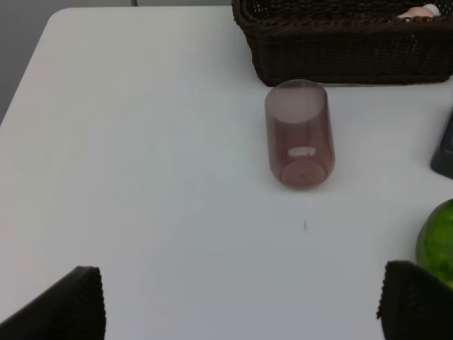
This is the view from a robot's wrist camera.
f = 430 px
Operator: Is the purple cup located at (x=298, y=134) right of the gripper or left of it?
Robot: right
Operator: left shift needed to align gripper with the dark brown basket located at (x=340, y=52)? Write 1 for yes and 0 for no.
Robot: 0
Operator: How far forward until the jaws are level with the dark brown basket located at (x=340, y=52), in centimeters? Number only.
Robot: 37
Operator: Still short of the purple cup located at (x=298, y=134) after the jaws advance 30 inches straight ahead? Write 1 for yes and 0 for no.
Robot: 0
